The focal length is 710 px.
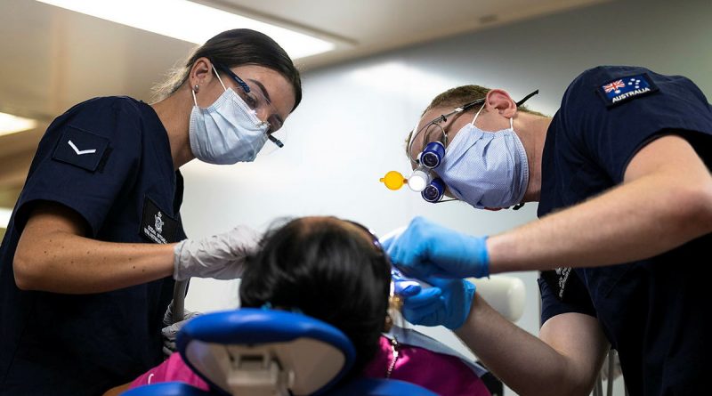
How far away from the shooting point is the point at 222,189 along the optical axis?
14.1ft

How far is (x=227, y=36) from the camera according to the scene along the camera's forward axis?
2.19 metres

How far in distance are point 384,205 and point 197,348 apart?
275cm

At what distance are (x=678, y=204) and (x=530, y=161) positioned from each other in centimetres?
73

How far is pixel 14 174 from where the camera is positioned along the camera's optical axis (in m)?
4.35

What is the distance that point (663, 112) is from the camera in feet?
4.12

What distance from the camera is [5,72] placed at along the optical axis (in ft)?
13.3

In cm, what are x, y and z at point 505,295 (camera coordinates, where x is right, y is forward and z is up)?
(60, 282, -39)

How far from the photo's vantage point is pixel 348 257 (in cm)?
107

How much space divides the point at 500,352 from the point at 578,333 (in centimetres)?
28

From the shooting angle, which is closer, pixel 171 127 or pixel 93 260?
pixel 93 260

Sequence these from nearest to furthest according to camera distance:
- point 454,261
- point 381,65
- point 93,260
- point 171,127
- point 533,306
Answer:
point 454,261 → point 93,260 → point 171,127 → point 533,306 → point 381,65

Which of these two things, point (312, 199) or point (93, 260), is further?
point (312, 199)

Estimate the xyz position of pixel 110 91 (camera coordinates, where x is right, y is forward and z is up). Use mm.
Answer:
(-1512, 4359, 659)

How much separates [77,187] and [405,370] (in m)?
0.85

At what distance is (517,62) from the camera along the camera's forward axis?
3451 mm

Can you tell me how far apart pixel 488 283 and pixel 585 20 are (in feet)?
4.51

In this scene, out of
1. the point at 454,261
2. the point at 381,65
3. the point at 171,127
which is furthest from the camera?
the point at 381,65

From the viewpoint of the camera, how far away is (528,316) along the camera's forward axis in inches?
125

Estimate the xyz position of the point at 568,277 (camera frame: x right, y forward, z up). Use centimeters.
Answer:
(53, 176, -20)

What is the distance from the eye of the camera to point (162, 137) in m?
1.92

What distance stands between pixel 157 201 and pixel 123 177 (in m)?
0.17
